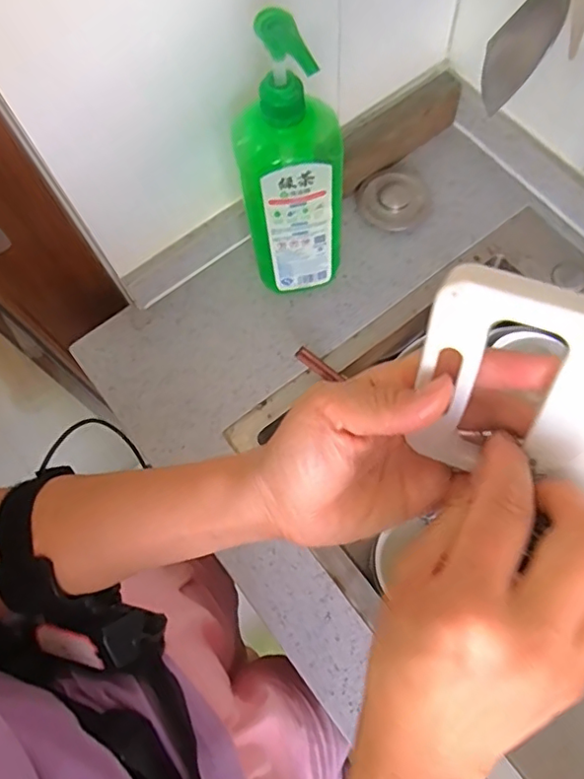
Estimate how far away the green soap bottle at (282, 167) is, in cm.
51.1
